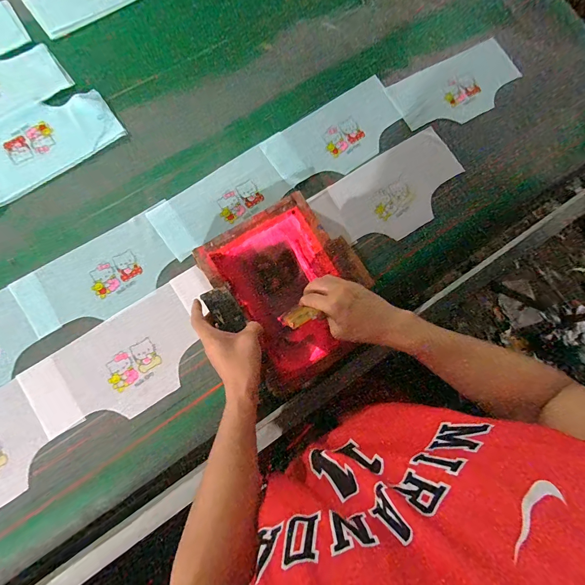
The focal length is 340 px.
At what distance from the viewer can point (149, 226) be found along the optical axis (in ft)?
1.872

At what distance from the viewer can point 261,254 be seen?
557 millimetres

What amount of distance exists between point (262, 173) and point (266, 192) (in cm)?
3.8

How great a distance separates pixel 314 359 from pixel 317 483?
0.611 feet

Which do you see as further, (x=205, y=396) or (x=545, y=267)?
(x=545, y=267)

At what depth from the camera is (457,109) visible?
65.4cm

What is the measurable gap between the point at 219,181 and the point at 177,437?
1.411 ft

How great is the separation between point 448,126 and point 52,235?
30.26 inches

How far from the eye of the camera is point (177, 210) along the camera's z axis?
0.578 metres

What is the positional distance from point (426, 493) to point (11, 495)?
56.4 cm

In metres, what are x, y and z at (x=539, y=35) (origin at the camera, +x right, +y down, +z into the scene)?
(0.596, -0.618, 0.810)

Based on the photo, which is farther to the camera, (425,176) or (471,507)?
(425,176)

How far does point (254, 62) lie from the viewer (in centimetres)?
66.5

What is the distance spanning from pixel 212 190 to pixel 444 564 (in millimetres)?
569

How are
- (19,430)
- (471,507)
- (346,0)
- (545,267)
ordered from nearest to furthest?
1. (471,507)
2. (19,430)
3. (346,0)
4. (545,267)

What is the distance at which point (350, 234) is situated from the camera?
0.594 metres

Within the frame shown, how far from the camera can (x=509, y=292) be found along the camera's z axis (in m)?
1.535

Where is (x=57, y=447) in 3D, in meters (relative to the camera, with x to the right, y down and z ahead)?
(-0.344, 0.227, 0.492)

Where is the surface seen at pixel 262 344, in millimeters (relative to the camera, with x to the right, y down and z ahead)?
(-47, 84, 539)

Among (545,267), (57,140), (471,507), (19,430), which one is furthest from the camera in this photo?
(545,267)

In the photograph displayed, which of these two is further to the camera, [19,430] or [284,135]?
[284,135]

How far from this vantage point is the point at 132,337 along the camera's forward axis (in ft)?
1.742

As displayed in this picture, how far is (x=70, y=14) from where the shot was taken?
2.093 feet
